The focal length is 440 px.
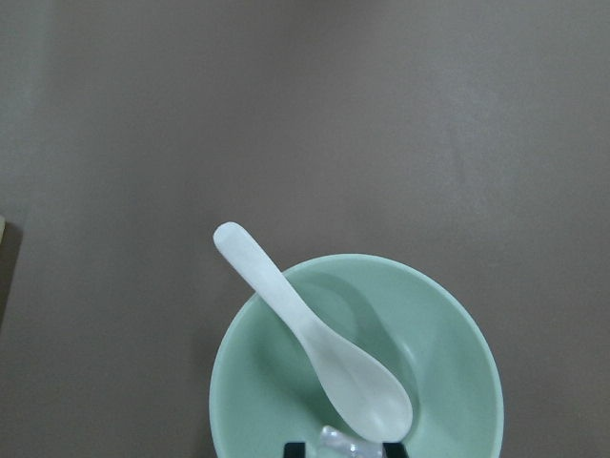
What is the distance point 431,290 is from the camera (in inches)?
8.61

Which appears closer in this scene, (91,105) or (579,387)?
(579,387)

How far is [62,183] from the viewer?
0.333 metres

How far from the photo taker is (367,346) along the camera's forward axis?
258 millimetres

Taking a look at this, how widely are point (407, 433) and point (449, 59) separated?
27.1cm

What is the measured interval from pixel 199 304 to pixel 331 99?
18.1 cm

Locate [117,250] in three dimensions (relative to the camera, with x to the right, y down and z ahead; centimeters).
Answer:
(-13.1, 1.6, 30.6)

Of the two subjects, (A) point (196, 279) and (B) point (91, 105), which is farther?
(B) point (91, 105)

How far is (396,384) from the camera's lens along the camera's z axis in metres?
0.240

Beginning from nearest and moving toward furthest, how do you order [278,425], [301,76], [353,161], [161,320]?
[278,425], [161,320], [353,161], [301,76]

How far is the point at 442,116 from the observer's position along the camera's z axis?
0.324 m

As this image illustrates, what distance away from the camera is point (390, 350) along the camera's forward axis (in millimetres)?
255

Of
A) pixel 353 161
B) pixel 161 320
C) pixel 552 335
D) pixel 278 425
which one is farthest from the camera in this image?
pixel 353 161

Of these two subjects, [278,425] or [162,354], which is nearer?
[278,425]

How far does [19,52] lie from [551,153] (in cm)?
44.9

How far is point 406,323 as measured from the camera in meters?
0.242

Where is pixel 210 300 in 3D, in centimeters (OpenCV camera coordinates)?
(-6.2, 4.7, 28.6)

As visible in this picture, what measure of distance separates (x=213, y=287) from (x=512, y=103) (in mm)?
251

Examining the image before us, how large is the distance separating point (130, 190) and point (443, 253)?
0.226 m

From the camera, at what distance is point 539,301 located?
0.873 feet

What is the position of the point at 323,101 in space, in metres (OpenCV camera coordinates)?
(0.013, -0.097, 0.340)

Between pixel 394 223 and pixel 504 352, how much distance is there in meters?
0.102

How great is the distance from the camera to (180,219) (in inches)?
12.23
